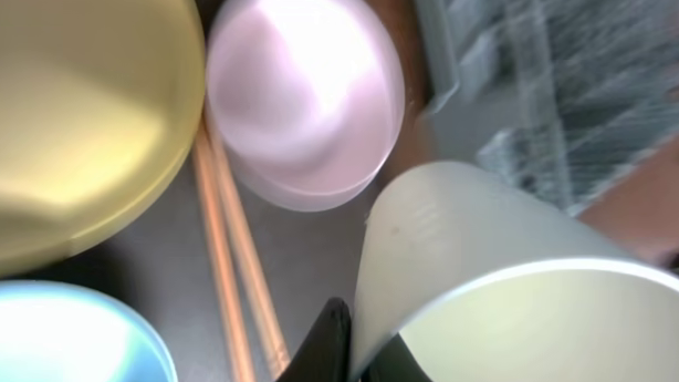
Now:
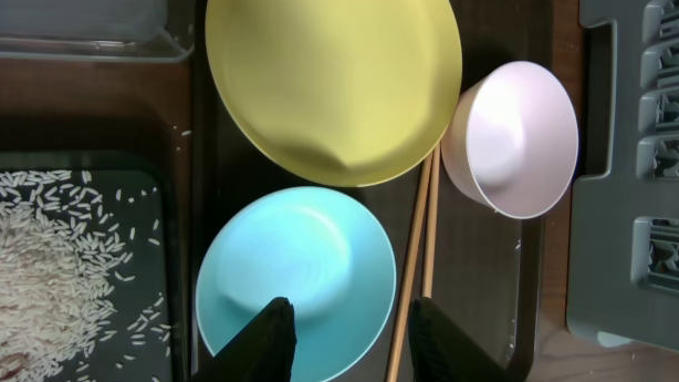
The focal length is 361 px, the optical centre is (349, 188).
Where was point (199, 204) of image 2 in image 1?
out of view
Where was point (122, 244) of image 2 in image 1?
out of view
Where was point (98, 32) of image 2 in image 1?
out of view
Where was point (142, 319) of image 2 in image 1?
out of view
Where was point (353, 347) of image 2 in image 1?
out of view
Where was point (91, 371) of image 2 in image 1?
out of view
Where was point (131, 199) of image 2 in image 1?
out of view
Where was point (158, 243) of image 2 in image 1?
out of view
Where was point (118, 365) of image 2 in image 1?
out of view
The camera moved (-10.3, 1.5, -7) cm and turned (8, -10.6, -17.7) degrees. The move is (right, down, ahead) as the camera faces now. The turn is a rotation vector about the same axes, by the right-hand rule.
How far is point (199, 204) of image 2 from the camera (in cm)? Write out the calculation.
Same point in image 1: out of view, so can't triangulate
Depth ≈ 22.8 cm
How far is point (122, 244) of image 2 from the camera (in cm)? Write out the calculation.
Same point in image 1: out of view, so can't triangulate
Depth ≈ 21.1 cm
